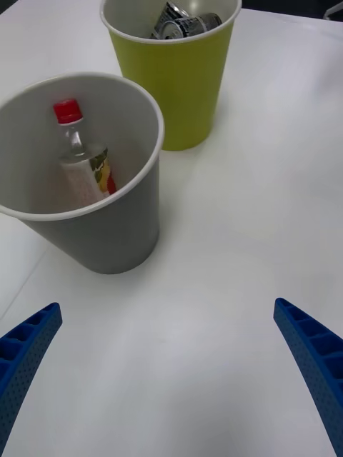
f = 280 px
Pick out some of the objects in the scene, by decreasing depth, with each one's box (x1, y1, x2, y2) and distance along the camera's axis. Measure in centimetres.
- black can: [150, 1, 189, 39], 46.3 cm
- black can: [161, 13, 222, 39], 41.3 cm
- yellow-green bin: [101, 0, 242, 151], 41.1 cm
- plastic bottle: [54, 99, 116, 206], 37.0 cm
- gray bin: [0, 74, 164, 273], 32.4 cm

